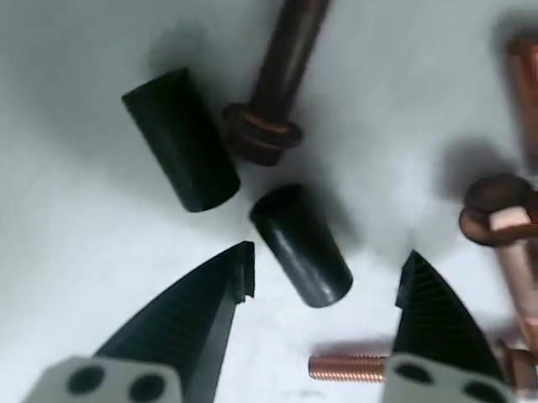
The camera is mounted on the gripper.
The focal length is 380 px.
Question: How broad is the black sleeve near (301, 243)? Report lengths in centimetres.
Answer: 1.9 centimetres

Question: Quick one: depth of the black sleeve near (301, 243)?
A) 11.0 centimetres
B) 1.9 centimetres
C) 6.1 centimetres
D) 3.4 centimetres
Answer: A)

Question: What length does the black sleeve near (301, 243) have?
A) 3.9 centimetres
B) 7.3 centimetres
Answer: A)

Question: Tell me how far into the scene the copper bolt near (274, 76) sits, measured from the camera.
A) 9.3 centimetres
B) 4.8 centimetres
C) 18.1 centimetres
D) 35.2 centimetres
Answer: A)

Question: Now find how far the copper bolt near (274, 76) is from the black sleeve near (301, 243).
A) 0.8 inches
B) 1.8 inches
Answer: B)

